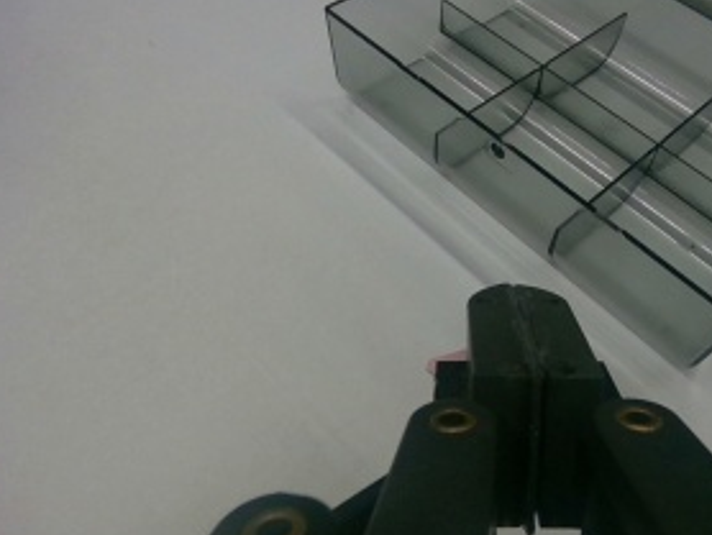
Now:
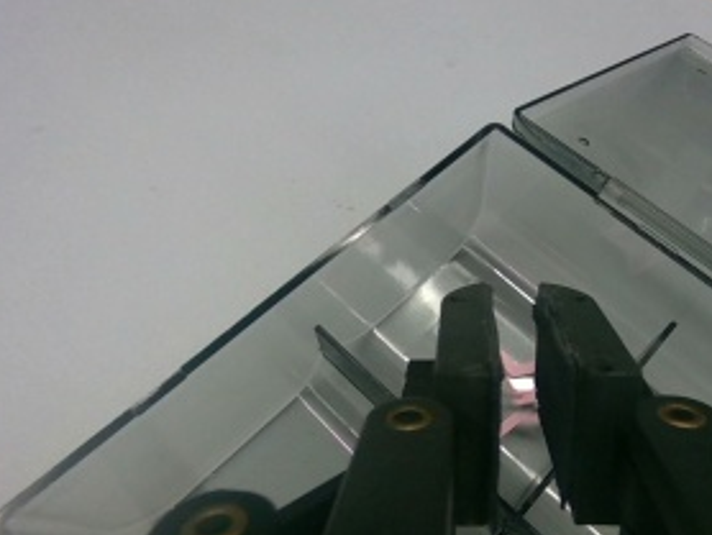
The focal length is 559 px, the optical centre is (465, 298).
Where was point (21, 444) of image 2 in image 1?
[277, 67]
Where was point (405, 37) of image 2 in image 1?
out of view
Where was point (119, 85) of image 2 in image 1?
out of view
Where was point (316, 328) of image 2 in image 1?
[441, 2]
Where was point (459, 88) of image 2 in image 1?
out of view
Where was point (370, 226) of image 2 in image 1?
out of view
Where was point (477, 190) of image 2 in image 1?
out of view
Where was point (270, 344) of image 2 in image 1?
out of view
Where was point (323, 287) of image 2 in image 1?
out of view
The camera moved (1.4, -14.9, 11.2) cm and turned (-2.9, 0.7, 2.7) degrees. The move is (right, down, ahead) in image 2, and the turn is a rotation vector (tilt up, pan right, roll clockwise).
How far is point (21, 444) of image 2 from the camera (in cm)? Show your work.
Same point in image 1: (277, 67)
Lens distortion: small
With the camera's turn undone = (277, 67) rotated by (2.9, -0.7, -2.7) degrees = (253, 42)
Disparity in y = 42 - 444 = -402 px
Pixels from centre = 42 - 298 = -256 px
Depth = (focal length * move down - pixels from centre * move ahead) / disparity = (559 * (-14.9) - (-256) * 11.2) / (-402) = (-8329.1 - (-2867.2)) / (-402) = -5461.9 / (-402) = 13.6 cm
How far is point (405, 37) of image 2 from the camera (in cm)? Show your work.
Same point in image 1: out of view, so can't triangulate
Depth by eye ~ 21.1 cm
